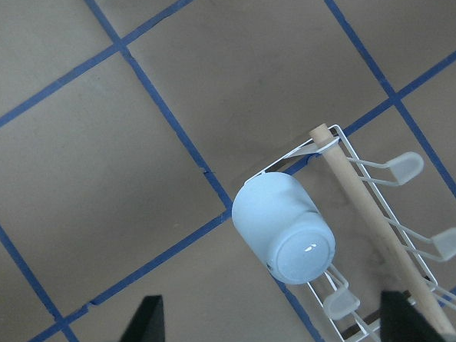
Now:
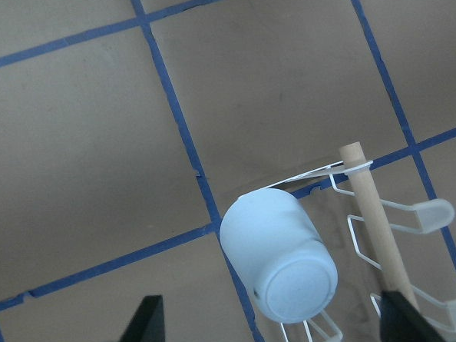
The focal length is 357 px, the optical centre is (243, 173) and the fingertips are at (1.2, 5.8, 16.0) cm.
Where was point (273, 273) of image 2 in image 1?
[278, 247]
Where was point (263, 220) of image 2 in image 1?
[263, 204]
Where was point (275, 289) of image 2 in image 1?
[283, 259]
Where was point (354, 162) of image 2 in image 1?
[323, 142]
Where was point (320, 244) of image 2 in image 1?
[314, 214]
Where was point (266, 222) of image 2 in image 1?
[266, 205]
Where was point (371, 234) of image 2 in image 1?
[351, 198]
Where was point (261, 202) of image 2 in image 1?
[259, 188]
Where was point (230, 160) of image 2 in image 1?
[229, 151]
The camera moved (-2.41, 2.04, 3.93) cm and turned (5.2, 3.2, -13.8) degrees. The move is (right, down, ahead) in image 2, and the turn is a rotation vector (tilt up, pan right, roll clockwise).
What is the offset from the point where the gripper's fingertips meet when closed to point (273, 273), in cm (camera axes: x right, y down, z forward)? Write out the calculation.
Match in image 1: (278, 247)
Lens distortion: small
Without the rotation = (278, 247) rotated by (-5.2, -3.2, 13.8) degrees = (236, 285)
Parallax in x = 236 - 273 = -37 px
Pixels from centre = 236 - 243 = -7 px
Depth = (focal length * move right - pixels from centre * move ahead) / parallax = (357 * (-2.41) - (-7) * 3.93) / (-37) = (-860.37 - (-27.51)) / (-37) = -832.86 / (-37) = 22.5 cm
Right of the camera = (x - centre x) * depth / focal length = (273 - 243) * 22.5 / 357 = 1.9 cm
Down from the camera = (y - centre y) * depth / focal length = (273 - 173) * 22.5 / 357 = 6.3 cm
Offset = (right, down, depth) - fingertips = (1.9, 6.3, 22.5) - (1.2, 5.8, 16.0) = (0.7, 0.5, 6.5) cm
Is that point where the fingertips would close? no
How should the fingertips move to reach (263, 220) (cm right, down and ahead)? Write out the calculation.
Match in image 1: (263, 204)
Lens distortion: small
Without the rotation = (263, 204) rotated by (-5.2, -3.2, 13.8) degrees = (231, 238)
Parallax in x = 231 - 263 = -32 px
Pixels from centre = 231 - 243 = -12 px
Depth = (focal length * move right - pixels from centre * move ahead) / parallax = (357 * (-2.41) - (-12) * 3.93) / (-32) = (-860.37 - (-47.16)) / (-32) = -813.21 / (-32) = 25.4 cm
Right of the camera = (x - centre x) * depth / focal length = (263 - 243) * 25.4 / 357 = 1.4 cm
Down from the camera = (y - centre y) * depth / focal length = (220 - 173) * 25.4 / 357 = 3.3 cm
Offset = (right, down, depth) - fingertips = (1.4, 3.3, 25.4) - (1.2, 5.8, 16.0) = (0.2, -2.5, 9.4) cm
Is that point where the fingertips would close? no
